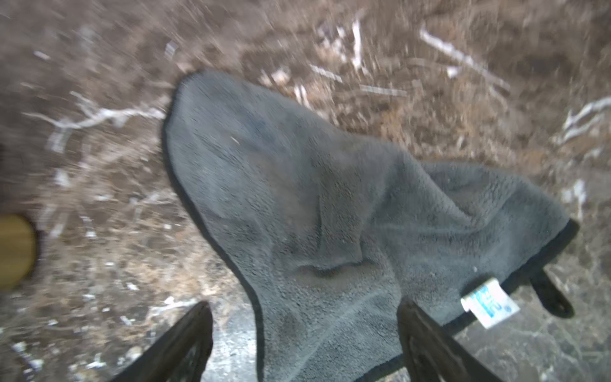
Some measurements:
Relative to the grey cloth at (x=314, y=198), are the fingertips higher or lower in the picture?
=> lower
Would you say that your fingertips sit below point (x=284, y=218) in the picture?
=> yes
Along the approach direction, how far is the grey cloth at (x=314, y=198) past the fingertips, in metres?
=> 0.076 metres
